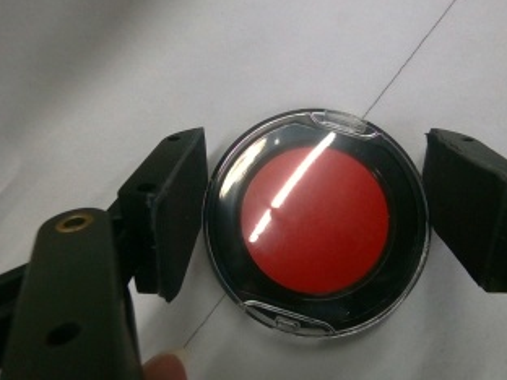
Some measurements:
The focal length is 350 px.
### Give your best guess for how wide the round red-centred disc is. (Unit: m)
0.040 m.

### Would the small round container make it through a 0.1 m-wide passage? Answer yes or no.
Yes.

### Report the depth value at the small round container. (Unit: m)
0.096 m.

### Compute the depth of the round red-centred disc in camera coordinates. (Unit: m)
0.097 m.

